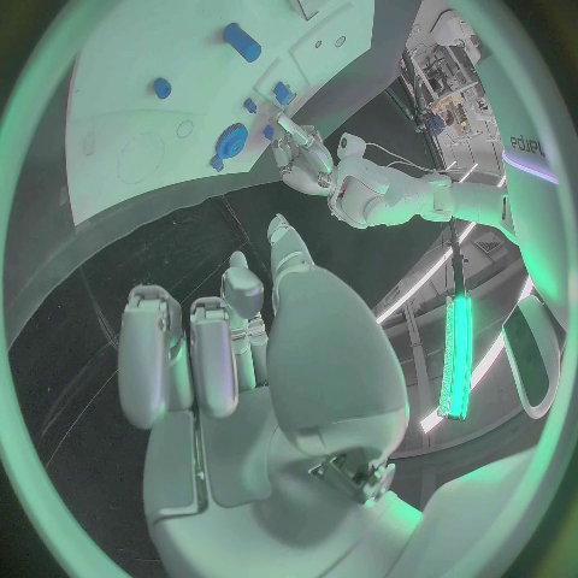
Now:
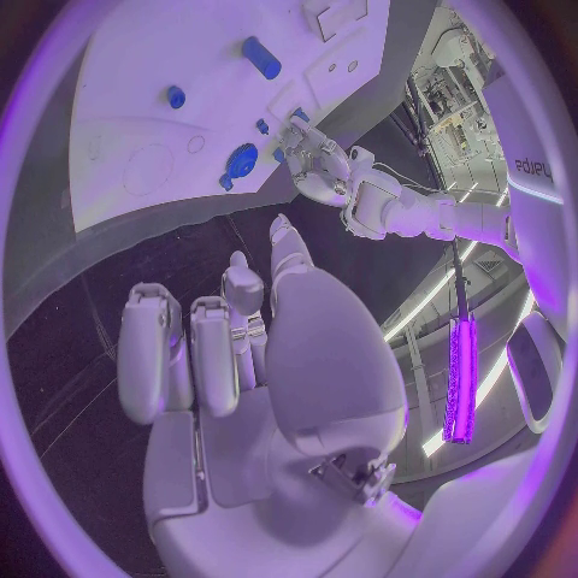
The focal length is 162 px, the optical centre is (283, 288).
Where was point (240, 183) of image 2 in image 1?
[231, 163]
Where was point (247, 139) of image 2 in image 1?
[235, 119]
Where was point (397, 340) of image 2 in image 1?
[396, 317]
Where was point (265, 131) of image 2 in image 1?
[253, 110]
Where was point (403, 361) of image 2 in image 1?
[402, 339]
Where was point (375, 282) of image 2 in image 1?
[372, 259]
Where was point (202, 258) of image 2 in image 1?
[199, 241]
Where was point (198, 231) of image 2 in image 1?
[193, 215]
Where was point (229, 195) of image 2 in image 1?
[221, 176]
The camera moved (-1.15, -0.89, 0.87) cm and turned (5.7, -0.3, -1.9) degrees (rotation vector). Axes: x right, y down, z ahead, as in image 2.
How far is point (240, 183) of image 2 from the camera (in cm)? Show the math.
In image 1: (231, 163)
Lens distortion: too large to triangulate
Depth by eye: about 32.5 cm
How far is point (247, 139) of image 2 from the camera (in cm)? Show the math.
In image 1: (235, 119)
Lens distortion: too large to triangulate
Depth by eye: about 21.4 cm
